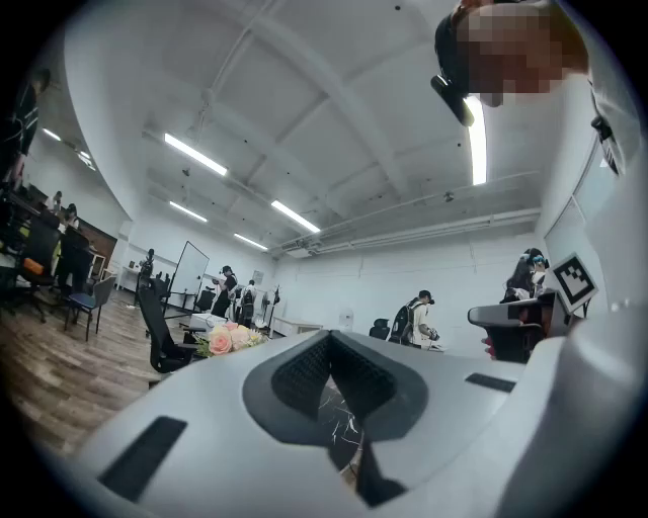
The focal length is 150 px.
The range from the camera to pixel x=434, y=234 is 2.46 m.
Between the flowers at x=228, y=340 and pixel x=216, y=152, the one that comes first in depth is the flowers at x=228, y=340.
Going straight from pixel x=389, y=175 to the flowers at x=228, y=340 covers 3.20 m.
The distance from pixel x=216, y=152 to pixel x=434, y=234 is 4.60 m.
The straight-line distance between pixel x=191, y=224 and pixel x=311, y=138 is 4.64 m.
